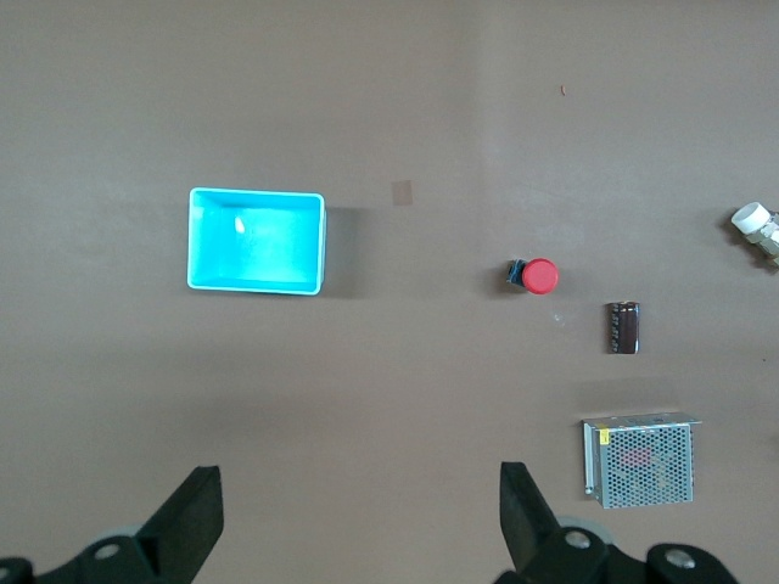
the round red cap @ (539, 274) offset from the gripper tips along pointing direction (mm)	344
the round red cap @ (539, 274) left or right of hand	right
